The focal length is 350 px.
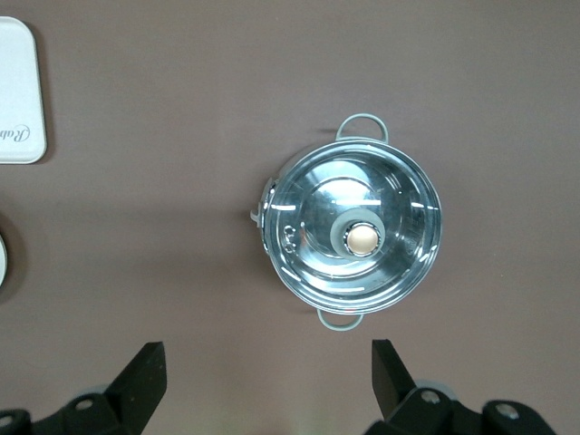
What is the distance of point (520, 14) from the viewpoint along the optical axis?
55.0 cm

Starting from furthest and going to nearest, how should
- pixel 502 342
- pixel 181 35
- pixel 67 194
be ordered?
pixel 502 342
pixel 67 194
pixel 181 35

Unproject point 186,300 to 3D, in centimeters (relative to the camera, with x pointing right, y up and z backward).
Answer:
(-18.6, -14.3, -61.2)

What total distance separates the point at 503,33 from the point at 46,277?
86.1cm

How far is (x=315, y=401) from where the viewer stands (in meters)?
0.65

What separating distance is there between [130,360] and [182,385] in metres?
0.10

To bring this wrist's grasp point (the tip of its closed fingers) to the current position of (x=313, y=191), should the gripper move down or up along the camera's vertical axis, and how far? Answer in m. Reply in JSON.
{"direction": "up", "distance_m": 0.102}

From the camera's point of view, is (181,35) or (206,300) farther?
(206,300)

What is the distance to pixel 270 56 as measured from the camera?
553 millimetres

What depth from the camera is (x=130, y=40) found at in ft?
1.79

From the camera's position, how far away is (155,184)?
581 mm

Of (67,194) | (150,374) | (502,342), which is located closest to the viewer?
(150,374)

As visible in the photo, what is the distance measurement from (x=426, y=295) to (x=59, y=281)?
2.109 feet

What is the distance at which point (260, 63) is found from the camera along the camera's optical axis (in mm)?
554

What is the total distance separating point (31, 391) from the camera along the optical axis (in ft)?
2.07

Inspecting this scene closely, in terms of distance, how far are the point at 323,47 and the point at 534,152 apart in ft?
1.29

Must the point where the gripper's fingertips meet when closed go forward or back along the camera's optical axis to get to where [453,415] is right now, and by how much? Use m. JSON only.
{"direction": "back", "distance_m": 0.066}

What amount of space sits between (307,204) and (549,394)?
591 mm

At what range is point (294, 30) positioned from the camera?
547 millimetres

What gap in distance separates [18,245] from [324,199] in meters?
0.53

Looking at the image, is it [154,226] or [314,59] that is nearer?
[314,59]

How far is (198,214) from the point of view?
1.936 feet

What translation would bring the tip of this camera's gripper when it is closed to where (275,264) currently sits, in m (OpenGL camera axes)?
(-0.012, -0.002, -0.320)

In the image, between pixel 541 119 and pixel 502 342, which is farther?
pixel 502 342

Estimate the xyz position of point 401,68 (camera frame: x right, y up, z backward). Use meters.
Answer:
(0.176, 0.242, -0.559)

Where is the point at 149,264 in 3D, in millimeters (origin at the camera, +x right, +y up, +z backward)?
(-246, -78, -601)

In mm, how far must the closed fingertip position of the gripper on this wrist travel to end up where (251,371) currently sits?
523
